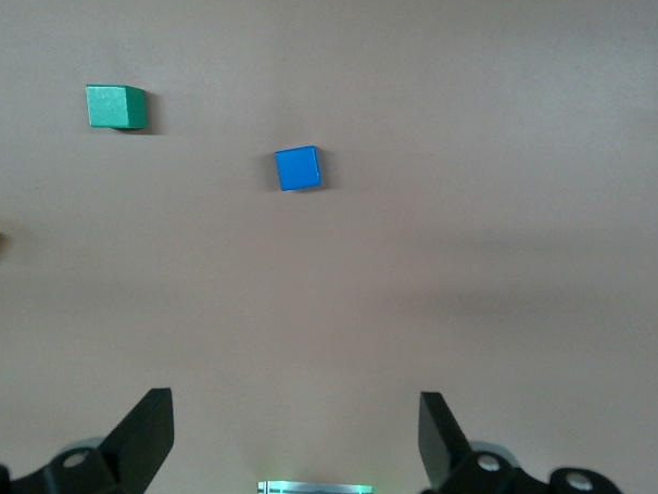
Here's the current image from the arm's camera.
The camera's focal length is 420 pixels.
the depth at pixel 25,211 in centimetres? Number only.
=> 58.7
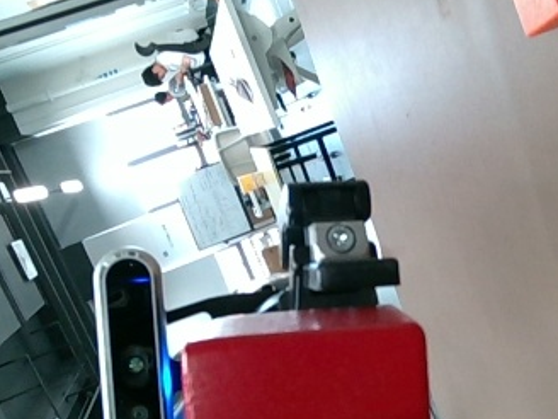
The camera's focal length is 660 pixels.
the depth at pixel 320,256 in centimetres? Number only.
=> 24.6
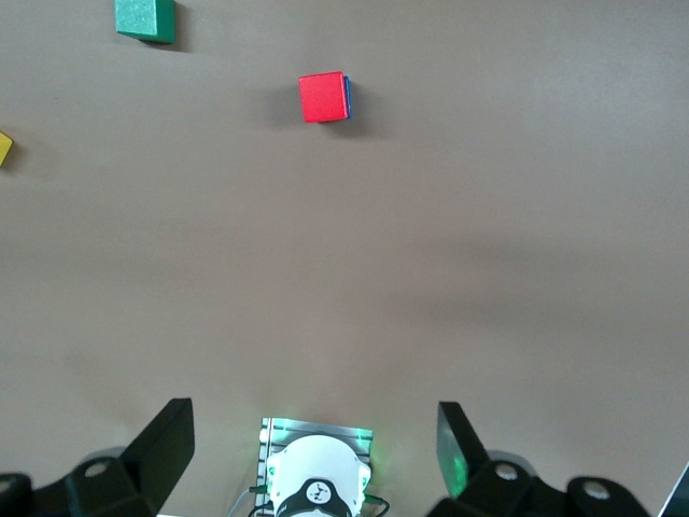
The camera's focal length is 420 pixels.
the depth at pixel 432,295 in centimetres? Number only.
=> 63.8
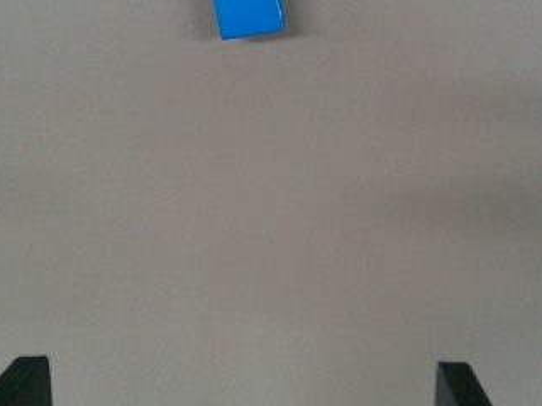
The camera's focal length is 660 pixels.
the depth at pixel 473,271 in centimetres? Number only.
=> 62.0
